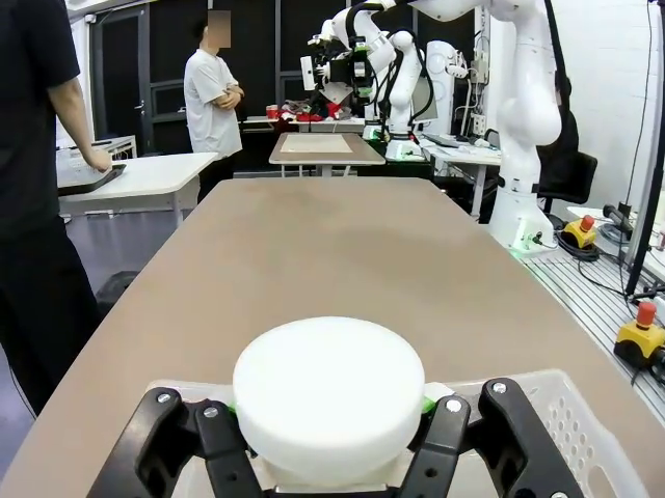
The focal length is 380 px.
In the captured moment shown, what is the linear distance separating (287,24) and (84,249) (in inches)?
131.42

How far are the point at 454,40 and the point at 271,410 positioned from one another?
5.084m

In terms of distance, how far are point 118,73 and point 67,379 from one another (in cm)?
525.1

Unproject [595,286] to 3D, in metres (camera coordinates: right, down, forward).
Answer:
(0.640, 0.075, 0.750)

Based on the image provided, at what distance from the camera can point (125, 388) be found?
299mm

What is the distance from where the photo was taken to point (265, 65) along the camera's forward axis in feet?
13.433

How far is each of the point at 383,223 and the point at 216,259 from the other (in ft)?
1.054

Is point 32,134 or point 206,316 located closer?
point 206,316

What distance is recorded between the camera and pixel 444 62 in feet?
9.492

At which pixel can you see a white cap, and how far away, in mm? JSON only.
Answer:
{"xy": [328, 385], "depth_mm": 94}

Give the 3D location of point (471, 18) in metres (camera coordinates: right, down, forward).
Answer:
(1.800, -3.054, 3.916)

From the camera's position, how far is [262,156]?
14.850 feet

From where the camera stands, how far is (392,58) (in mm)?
851

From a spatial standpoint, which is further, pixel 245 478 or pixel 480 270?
pixel 480 270

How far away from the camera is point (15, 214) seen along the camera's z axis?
0.634 meters

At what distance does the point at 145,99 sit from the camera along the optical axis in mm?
4243

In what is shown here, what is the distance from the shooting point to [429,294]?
472 millimetres

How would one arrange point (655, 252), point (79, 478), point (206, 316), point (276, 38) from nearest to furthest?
point (79, 478) → point (206, 316) → point (655, 252) → point (276, 38)
